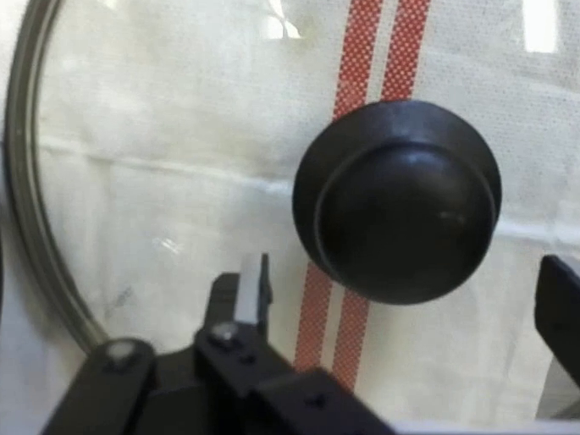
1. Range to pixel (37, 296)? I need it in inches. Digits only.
9.1
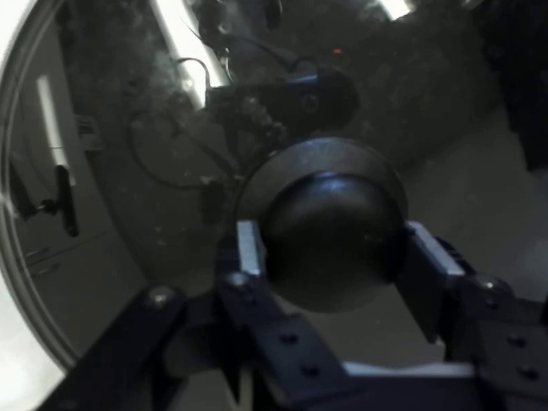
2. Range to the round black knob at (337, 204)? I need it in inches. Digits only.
6.1
